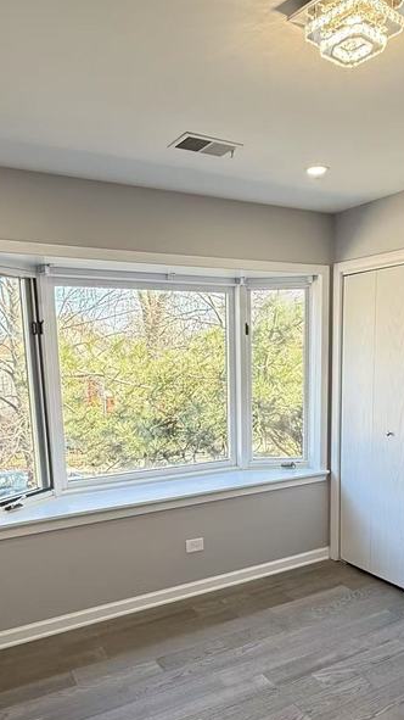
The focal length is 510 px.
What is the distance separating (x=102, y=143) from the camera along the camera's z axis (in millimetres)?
2439

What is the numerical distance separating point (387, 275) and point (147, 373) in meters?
1.62

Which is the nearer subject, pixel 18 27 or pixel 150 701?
pixel 18 27

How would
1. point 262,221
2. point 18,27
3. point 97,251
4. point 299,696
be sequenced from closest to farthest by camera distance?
point 18,27 < point 299,696 < point 97,251 < point 262,221

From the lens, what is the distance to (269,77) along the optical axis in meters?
1.87

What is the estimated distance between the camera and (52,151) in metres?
2.52

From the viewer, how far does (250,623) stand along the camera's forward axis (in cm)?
272

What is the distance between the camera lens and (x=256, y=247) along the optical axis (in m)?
3.36

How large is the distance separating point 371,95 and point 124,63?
876 mm

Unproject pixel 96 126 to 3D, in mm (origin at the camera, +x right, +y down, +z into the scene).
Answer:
(-423, -923, 2268)

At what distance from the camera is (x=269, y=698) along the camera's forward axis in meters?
2.07

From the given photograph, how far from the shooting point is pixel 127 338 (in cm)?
331

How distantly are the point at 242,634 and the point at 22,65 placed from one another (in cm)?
269

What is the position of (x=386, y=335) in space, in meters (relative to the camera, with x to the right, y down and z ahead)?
(1.15, -0.13, 3.18)

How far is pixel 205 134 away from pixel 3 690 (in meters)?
2.69

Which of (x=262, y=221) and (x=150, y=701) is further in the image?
(x=262, y=221)

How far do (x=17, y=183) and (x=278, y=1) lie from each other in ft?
5.43

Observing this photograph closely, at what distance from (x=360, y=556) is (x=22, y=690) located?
2281 millimetres

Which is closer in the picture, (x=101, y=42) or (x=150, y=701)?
(x=101, y=42)

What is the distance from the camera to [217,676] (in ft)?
7.37

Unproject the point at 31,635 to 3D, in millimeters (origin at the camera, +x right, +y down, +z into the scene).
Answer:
(-944, 1528, 2637)

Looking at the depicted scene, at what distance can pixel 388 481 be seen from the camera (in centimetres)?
315

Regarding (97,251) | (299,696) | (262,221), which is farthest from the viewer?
(262,221)
